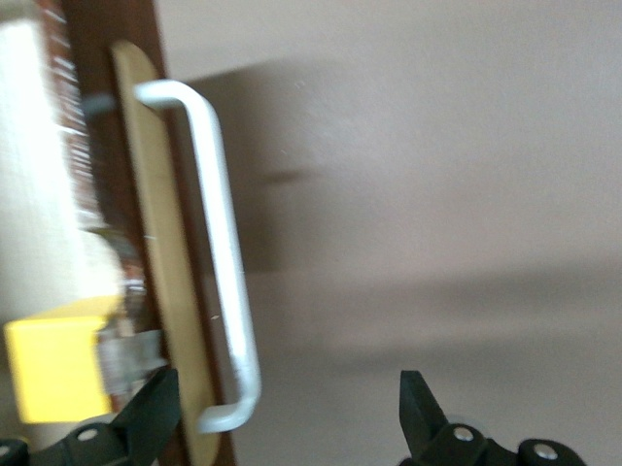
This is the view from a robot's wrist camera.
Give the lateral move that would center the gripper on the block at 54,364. 4.3 in to the left
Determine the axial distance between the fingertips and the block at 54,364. roughly 0.3 in
